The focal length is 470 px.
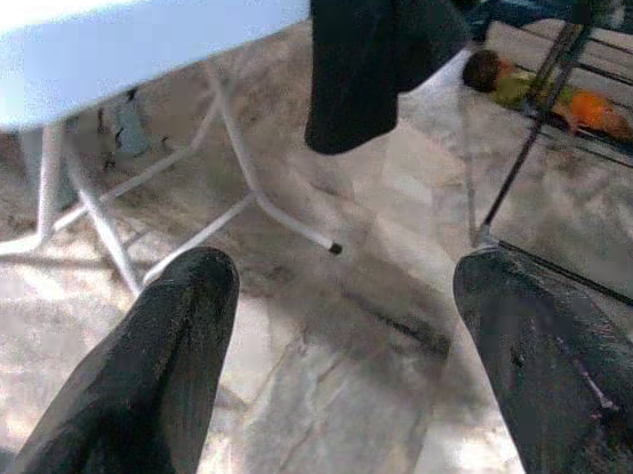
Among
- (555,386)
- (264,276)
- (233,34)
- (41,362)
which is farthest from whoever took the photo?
(264,276)

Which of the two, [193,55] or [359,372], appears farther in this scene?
[359,372]

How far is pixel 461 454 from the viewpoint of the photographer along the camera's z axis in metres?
0.817

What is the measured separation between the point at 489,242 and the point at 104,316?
0.920m

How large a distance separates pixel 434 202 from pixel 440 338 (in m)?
0.451

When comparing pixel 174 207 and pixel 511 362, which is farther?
pixel 174 207

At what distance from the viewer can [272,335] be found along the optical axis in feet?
2.996

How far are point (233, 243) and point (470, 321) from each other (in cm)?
98.2

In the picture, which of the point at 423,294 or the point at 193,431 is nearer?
the point at 193,431

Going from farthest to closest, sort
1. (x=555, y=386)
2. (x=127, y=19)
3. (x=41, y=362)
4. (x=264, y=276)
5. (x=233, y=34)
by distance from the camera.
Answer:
(x=264, y=276)
(x=41, y=362)
(x=233, y=34)
(x=127, y=19)
(x=555, y=386)

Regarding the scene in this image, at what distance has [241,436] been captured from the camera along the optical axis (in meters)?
0.777

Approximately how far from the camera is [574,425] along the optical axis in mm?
61

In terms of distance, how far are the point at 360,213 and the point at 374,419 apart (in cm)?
54.4

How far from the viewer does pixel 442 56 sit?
15.90 inches

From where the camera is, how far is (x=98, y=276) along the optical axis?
93.4 cm

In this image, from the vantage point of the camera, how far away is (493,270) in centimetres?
8.8

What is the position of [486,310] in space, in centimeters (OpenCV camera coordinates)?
(3.3, 1.4, 8.9)

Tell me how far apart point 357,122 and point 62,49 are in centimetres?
26.9

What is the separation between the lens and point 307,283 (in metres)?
1.013

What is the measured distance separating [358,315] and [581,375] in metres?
0.934

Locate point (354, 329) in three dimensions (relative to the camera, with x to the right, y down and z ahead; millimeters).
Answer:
(78, 193, 954)

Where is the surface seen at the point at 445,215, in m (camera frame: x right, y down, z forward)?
(0.351, -0.059, 1.262)

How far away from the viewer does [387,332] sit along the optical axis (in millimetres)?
964
